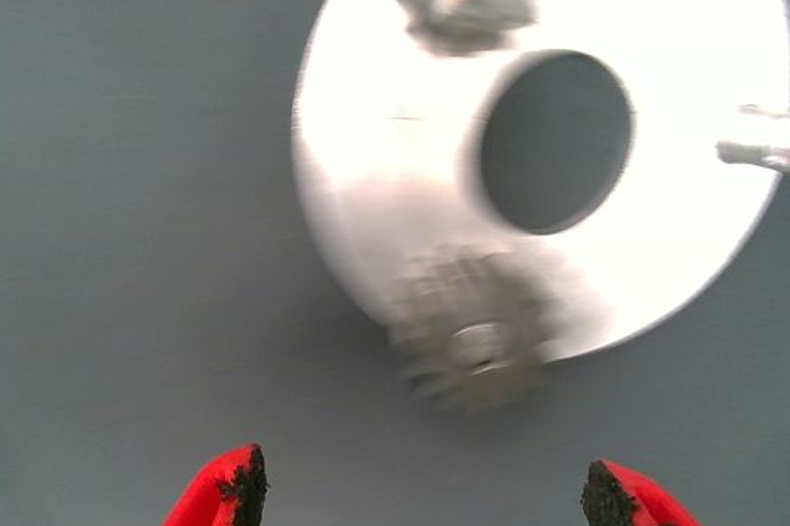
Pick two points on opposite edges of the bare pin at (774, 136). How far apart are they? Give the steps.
Actual size: about 1.5 cm
Edges: (769, 168), (778, 114)
Apparent size = sqrt((778 - 769)^2 + (168 - 114)^2) = 55 px
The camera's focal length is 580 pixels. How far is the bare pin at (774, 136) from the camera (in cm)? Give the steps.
Distance = focal length * actual size / apparent size = 580 * 1.5 / 55 = 15.8 cm
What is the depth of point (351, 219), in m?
0.174
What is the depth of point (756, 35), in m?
0.156
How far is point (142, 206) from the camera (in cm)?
17.0
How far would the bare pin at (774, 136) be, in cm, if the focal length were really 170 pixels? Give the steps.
Distance = focal length * actual size / apparent size = 170 * 1.5 / 55 = 4.6 cm
